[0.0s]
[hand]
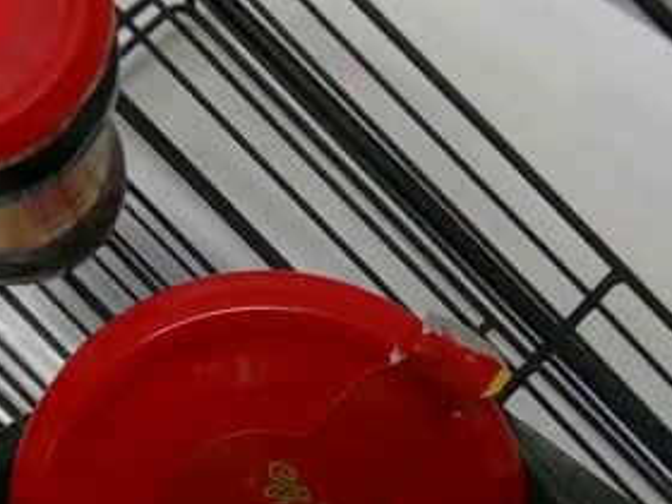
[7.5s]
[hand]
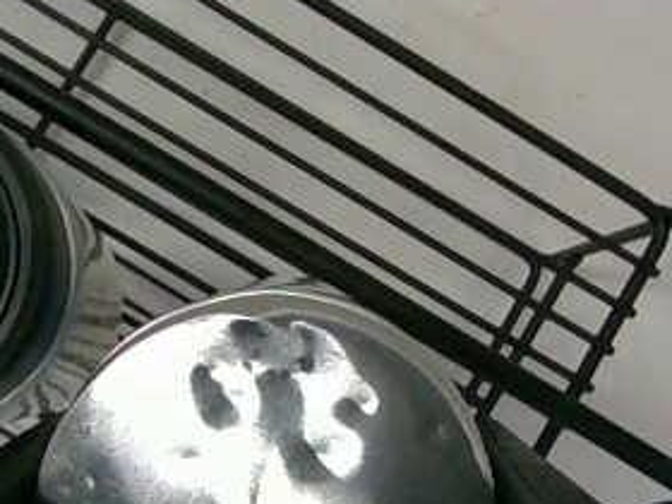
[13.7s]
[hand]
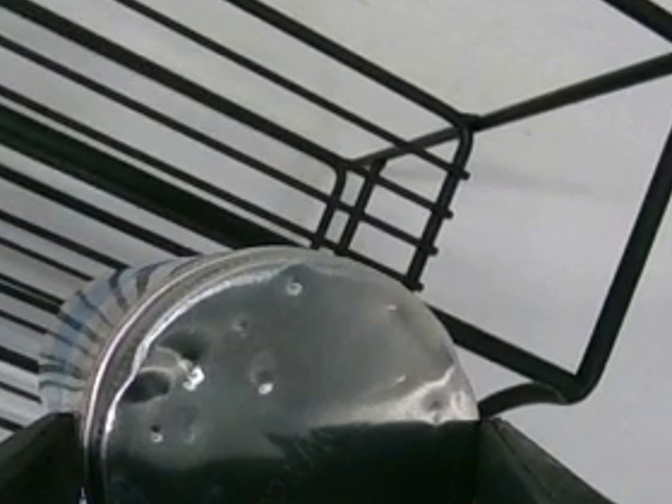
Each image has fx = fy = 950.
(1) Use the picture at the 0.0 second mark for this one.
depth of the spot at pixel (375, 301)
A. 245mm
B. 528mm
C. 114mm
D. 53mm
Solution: C. 114mm
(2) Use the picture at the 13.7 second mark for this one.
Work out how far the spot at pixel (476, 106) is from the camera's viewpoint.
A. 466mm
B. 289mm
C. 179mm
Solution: A. 466mm
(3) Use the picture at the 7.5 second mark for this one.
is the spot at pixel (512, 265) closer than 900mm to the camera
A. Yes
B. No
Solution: A. Yes
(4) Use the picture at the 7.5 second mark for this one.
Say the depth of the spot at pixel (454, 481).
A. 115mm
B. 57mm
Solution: A. 115mm
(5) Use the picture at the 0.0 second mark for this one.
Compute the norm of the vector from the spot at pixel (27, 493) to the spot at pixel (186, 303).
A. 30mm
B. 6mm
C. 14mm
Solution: A. 30mm
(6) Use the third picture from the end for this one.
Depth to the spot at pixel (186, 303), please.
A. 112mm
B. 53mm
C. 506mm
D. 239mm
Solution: A. 112mm
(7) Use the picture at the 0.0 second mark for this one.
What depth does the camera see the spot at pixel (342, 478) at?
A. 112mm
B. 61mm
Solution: A. 112mm
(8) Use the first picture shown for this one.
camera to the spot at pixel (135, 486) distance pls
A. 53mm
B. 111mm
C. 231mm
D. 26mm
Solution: B. 111mm
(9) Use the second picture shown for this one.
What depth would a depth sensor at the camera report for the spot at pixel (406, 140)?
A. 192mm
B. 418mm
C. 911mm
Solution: B. 418mm
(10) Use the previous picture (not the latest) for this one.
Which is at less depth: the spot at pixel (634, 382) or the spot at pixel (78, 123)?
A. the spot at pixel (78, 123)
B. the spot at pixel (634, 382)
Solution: A. the spot at pixel (78, 123)
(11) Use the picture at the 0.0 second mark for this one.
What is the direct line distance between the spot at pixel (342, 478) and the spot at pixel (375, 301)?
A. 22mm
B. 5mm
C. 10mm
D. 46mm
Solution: A. 22mm
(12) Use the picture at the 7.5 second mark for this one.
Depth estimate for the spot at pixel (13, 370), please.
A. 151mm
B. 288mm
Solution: A. 151mm
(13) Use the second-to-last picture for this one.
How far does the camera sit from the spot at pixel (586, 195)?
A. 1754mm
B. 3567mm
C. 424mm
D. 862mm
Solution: C. 424mm
